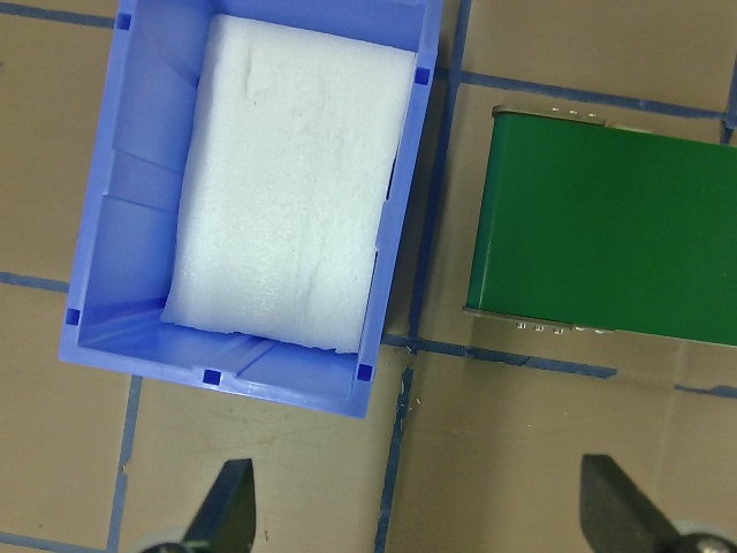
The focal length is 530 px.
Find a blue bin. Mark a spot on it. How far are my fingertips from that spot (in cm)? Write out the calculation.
Where the fingertips would meet: pixel (412, 469), depth ~ 16.0 cm
Blue bin: pixel (113, 331), depth ~ 37.7 cm
Forward = object depth - fingertip depth = 37.7 - 16.0 = 21.7 cm
Right of the fingertips ~ -19.6 cm
Down from the fingertips ~ -1.9 cm
Distance = sqrt(forward**2 + right**2 + down**2) = sqrt(21.7**2 + (-19.6)**2 + (-1.9)**2) = 29.3 cm
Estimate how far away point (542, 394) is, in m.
0.474
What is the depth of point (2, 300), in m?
0.479
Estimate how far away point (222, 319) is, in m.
0.445
